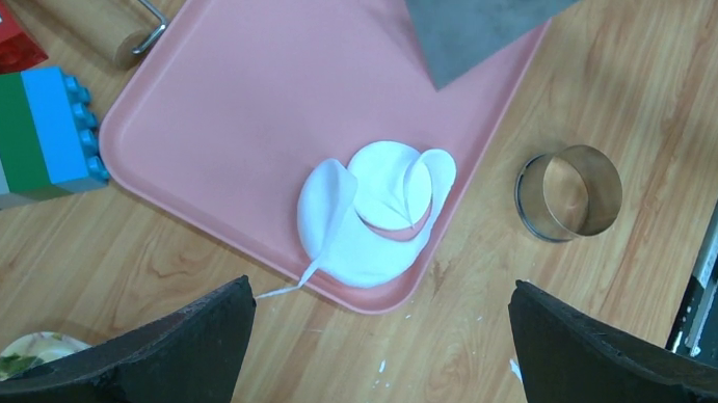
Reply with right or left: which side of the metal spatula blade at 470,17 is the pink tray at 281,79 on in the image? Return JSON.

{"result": "left"}

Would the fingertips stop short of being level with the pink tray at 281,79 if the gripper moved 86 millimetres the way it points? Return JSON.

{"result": true}

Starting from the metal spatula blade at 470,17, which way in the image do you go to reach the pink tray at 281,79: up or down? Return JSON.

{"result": "down"}

